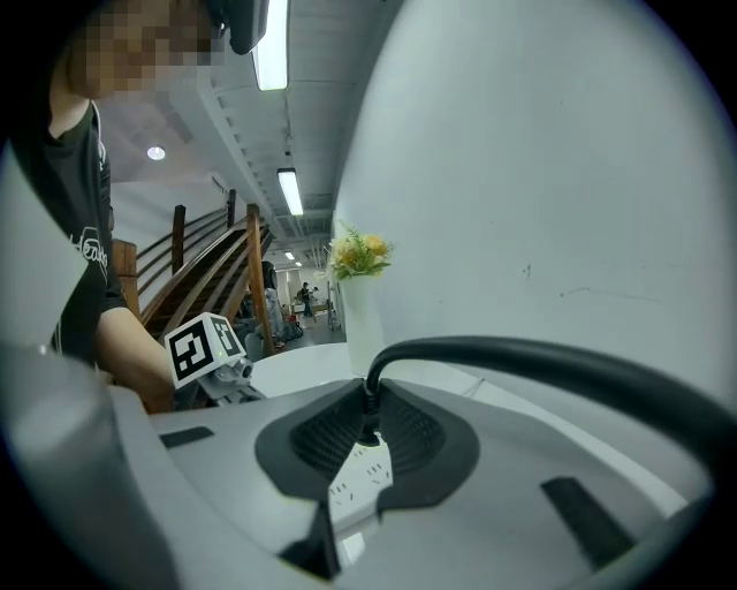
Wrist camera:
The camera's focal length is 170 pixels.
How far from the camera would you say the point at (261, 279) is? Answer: 2330 millimetres
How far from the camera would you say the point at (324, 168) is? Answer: 2052 millimetres
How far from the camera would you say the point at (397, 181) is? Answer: 603 millimetres
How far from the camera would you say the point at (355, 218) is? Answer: 1360 millimetres
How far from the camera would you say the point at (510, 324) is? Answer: 264 millimetres
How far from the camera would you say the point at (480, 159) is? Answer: 260 millimetres
